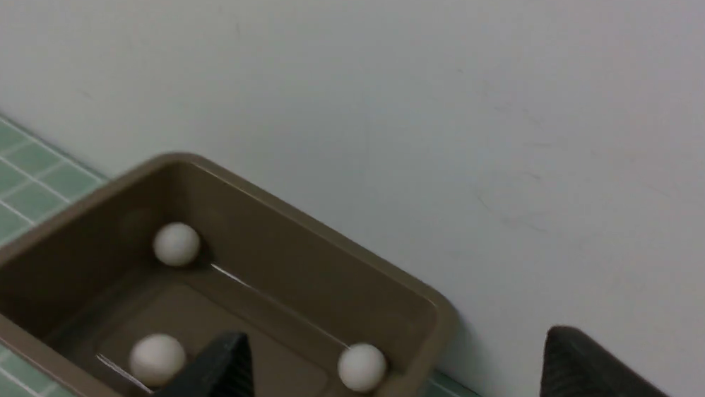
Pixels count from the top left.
Input: Relative to the camera, is the spot at pixel (10, 34) nearer than the spot at pixel (614, 374)? (yes/no)
Output: no
Input: Relative to the camera, is the spot at pixel (304, 99) nearer than the spot at pixel (124, 296)? (yes/no)
Output: yes
Input: does the spot at pixel (458, 375) sit further than 300 millimeters away from the lens
(yes/no)
Output: yes
Input: Find the distance between the spot at pixel (326, 352) and the spot at pixel (10, 34). Report lengths in millimetres. Just the number.
Output: 422
Input: how far away is the spot at pixel (326, 352) from the camera in this shot
Report lengths in millimetres. Just the number.
Output: 571
Input: Estimate the distance that separates the spot at pixel (488, 336) and the spot at pixel (124, 296). Report lengths in millimetres. Just the number.
Output: 320
Input: What's the distance from my viewpoint to the spot at pixel (488, 336)? Report lengths in millimetres. Just the number.
Output: 538
